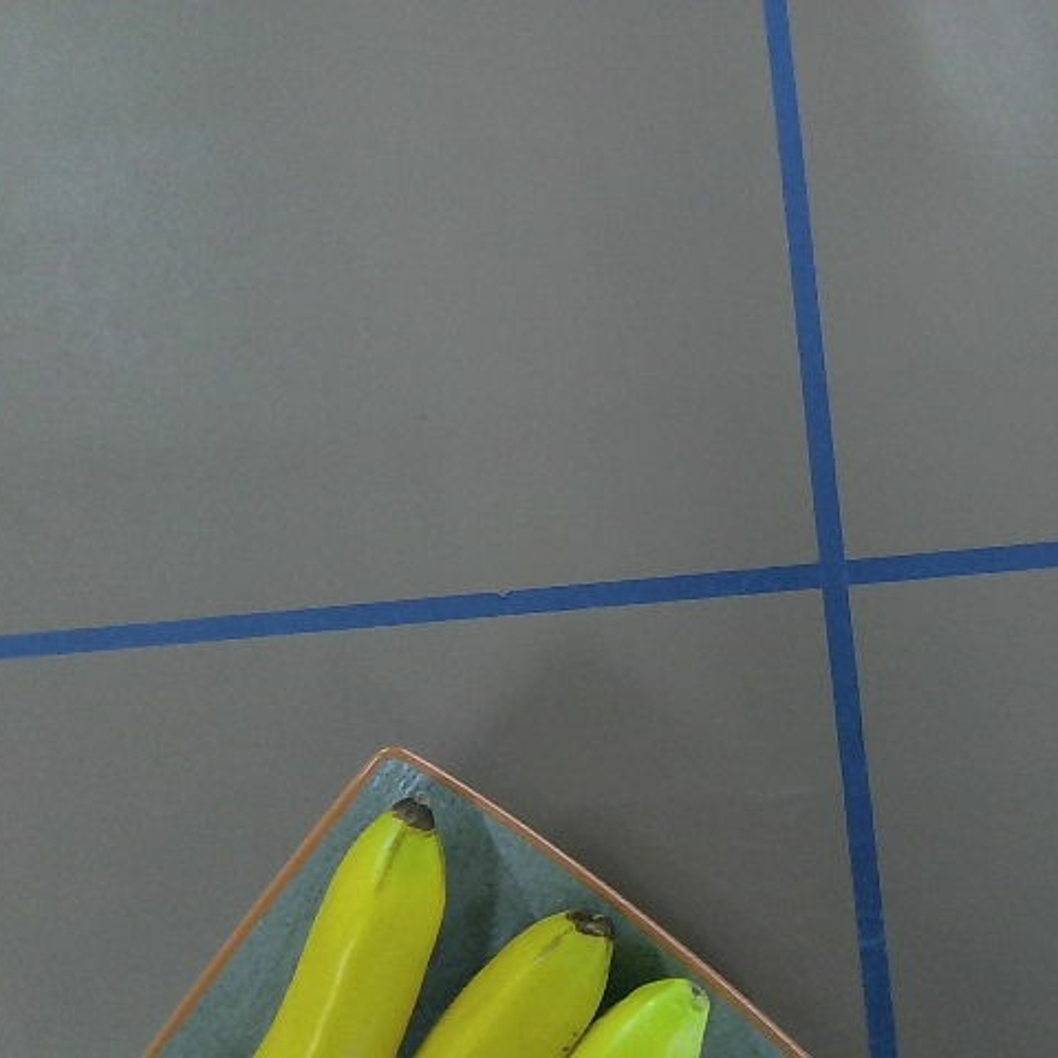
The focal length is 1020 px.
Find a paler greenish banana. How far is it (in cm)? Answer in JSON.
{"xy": [662, 1019], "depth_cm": 31.5}
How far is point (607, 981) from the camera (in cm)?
34.2
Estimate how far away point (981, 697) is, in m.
0.391
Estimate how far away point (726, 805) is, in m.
0.395
